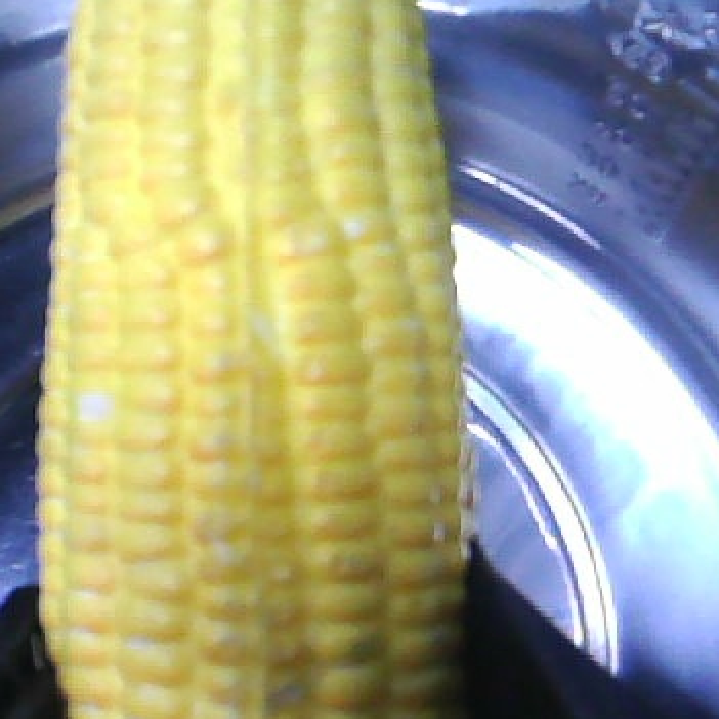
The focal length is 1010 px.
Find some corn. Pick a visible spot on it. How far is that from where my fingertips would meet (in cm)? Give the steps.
Where the fingertips would meet: pixel (265, 656), depth ≈ 11.7 cm
Corn: pixel (257, 517), depth ≈ 9.2 cm
Ahead = object depth - fingertip depth = 9.2 - 11.7 = -2.5 cm
Right of the fingertips ≈ -0.1 cm
Down from the fingertips ≈ -1.9 cm
Distance = sqrt(ahead^2 + right^2 + down^2) = sqrt((-2.5)^2 + (-0.1)^2 + (-1.9)^2) = 3.1 cm
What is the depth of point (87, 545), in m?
0.096
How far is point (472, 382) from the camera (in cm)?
18.0
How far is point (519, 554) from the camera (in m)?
0.175
